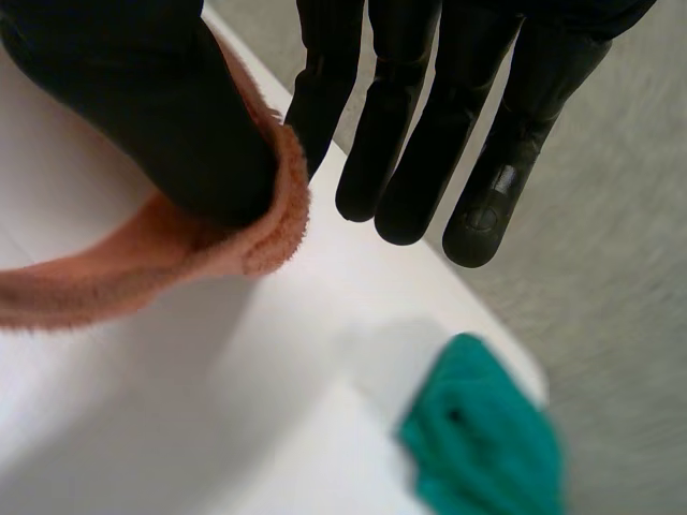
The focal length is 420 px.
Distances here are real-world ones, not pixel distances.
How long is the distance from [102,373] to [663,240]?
676mm

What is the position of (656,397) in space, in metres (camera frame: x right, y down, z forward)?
(0.479, 0.217, 0.634)

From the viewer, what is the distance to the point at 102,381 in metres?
0.239

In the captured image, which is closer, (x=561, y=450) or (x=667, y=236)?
(x=561, y=450)

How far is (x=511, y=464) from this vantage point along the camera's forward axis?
0.312 meters

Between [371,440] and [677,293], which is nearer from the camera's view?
[371,440]

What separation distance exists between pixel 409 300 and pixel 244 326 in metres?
0.261

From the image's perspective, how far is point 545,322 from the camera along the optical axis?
67.3cm

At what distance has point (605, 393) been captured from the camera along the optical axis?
0.664 m

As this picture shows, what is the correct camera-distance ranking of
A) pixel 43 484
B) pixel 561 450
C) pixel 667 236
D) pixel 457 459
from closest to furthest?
pixel 43 484
pixel 457 459
pixel 561 450
pixel 667 236

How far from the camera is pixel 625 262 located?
60.2cm

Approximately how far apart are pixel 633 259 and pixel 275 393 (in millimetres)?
554

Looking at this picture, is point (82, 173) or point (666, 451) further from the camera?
point (666, 451)

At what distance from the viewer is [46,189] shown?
294mm

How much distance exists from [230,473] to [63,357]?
0.384ft

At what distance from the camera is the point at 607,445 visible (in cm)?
68.6

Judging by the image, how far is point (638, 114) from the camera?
0.548 m

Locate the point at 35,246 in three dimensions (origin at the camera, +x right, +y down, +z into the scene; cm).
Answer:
(-19.1, -0.5, 26.4)

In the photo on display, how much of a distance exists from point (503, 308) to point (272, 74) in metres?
0.568

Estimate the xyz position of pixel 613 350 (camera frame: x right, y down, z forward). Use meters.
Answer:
(0.419, 0.147, 0.641)

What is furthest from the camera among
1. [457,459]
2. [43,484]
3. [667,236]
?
[667,236]

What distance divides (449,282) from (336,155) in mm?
277

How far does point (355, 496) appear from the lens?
0.977 feet
